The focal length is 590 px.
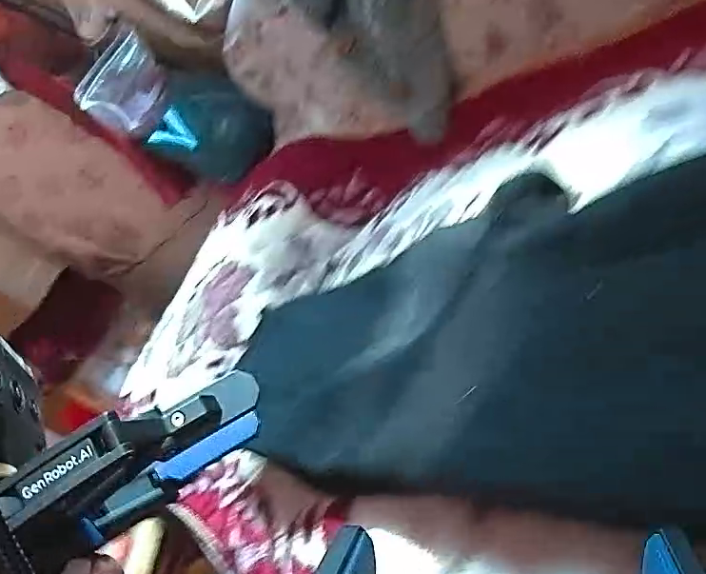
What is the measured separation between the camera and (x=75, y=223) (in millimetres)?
1692

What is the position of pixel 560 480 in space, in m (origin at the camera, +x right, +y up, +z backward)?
(0.055, -0.051, -0.143)

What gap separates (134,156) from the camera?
1.195 meters

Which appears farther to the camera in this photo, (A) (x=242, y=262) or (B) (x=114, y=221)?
(B) (x=114, y=221)

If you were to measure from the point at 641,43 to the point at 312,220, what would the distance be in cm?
45.2

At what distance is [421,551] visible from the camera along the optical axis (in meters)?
0.215

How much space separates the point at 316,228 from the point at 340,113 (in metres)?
0.185

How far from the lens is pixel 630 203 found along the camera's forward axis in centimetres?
17.0

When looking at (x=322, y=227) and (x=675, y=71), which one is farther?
(x=322, y=227)

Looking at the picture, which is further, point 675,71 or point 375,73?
point 375,73

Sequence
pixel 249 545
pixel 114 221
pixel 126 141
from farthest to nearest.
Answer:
1. pixel 114 221
2. pixel 126 141
3. pixel 249 545

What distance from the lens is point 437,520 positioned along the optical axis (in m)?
0.216

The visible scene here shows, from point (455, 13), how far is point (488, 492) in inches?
19.53

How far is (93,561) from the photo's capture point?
0.227 m

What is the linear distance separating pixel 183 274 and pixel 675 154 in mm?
1643

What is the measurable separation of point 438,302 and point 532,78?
1.017ft

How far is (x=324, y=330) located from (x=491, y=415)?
20.8 centimetres

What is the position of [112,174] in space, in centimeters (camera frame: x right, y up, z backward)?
(-70.7, 34.1, -158.8)

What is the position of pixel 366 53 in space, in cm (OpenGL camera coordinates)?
(0.3, 27.0, -64.5)

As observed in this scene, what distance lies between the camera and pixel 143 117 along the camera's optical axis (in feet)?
3.656

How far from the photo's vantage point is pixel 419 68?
569mm

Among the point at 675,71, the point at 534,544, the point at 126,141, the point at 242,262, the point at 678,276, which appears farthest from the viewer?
the point at 126,141

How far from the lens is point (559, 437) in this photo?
0.152 meters
